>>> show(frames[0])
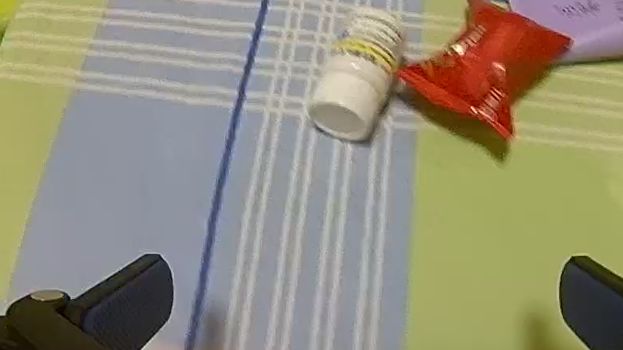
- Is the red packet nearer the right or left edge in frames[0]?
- right
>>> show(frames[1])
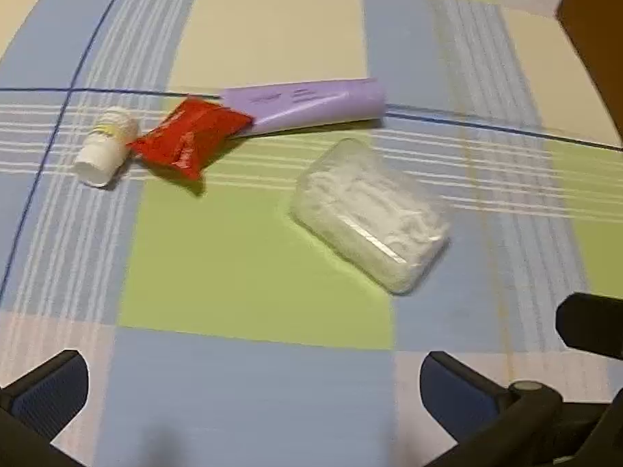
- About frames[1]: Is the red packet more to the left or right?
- left
